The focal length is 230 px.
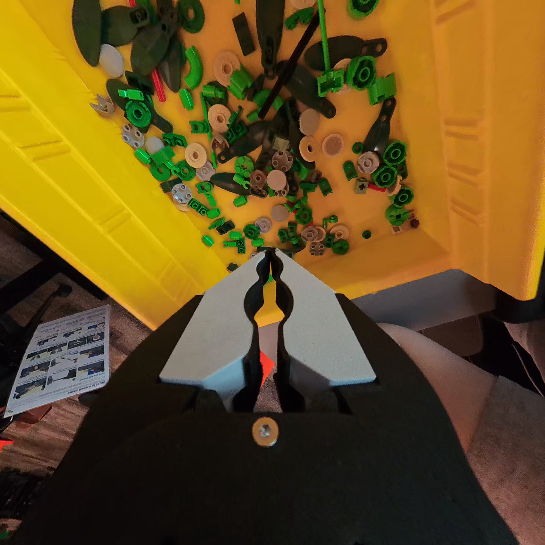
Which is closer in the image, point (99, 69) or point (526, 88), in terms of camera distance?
point (526, 88)

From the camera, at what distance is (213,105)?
0.156 meters

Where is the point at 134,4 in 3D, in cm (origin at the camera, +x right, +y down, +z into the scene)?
(-7.9, -15.3, 13.1)

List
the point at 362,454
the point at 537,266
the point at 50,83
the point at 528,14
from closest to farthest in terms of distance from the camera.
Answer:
the point at 362,454, the point at 528,14, the point at 537,266, the point at 50,83

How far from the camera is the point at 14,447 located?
128.58 inches

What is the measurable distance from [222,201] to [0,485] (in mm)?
7011

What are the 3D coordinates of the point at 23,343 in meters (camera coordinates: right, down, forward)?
(-1.284, 0.367, 1.181)

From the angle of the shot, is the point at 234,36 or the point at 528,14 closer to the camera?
the point at 528,14

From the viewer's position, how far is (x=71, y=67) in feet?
0.498

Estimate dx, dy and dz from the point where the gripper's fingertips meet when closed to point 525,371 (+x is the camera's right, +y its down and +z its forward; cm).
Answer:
(48.1, 20.2, 28.1)

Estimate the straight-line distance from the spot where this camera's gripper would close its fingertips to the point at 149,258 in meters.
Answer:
0.089

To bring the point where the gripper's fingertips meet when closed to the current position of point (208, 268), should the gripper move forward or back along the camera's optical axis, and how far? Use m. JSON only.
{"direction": "forward", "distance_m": 0.065}

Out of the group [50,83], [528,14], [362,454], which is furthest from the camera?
[50,83]

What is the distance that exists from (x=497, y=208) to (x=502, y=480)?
19.1 centimetres

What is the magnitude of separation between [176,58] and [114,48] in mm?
40

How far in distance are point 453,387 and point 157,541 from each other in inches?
10.00

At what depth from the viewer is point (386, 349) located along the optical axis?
2.85 inches

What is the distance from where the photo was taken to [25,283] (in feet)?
3.256

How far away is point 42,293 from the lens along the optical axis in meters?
1.299

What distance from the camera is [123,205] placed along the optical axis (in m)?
0.159

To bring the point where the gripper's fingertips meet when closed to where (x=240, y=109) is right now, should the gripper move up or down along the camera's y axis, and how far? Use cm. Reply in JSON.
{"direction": "up", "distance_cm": 9.5}

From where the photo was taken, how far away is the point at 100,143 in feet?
0.510

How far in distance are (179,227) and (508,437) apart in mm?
305

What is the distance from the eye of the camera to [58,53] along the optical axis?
14.7 centimetres

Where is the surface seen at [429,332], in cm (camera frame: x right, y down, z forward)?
(28.4, 10.9, 41.5)

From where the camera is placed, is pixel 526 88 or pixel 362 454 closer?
pixel 362 454

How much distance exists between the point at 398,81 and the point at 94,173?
0.198 m
